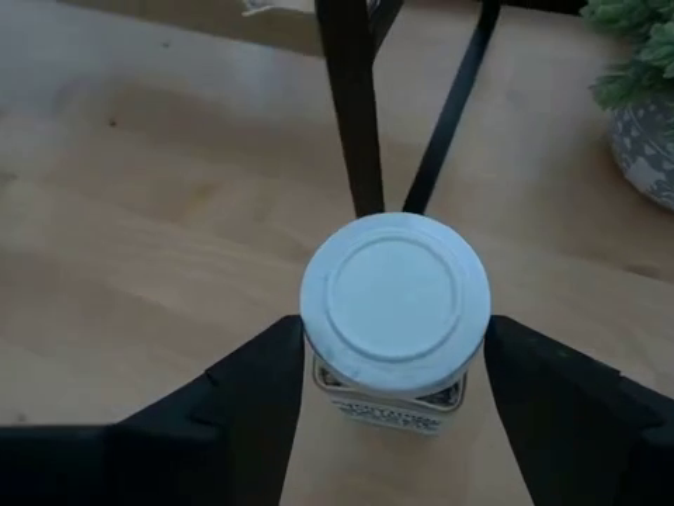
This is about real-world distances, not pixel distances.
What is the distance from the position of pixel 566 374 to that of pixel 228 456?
5.3 centimetres

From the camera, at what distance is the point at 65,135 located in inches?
11.64

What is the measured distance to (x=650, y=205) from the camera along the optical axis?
0.225 metres

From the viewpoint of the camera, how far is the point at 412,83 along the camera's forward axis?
0.281 m

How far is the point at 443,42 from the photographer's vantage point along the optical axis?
293mm

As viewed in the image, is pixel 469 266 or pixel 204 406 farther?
pixel 469 266

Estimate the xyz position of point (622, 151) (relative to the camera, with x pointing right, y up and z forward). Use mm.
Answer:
(138, 49, 213)

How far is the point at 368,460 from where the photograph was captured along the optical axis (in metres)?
0.191

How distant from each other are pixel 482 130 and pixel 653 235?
0.104 m

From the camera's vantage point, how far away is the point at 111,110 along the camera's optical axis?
0.986 feet

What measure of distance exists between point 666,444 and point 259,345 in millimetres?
64

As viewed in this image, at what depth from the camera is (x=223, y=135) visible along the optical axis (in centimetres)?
28.0

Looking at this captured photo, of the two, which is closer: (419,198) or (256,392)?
(256,392)

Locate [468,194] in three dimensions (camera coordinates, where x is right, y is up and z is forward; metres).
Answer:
(0.070, 0.031, 0.241)

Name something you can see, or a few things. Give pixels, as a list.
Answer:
- white-capped clear bottle (393, 312)

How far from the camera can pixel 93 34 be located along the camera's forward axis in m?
0.337

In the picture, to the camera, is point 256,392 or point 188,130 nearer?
point 256,392

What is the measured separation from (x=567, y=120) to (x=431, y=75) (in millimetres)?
85
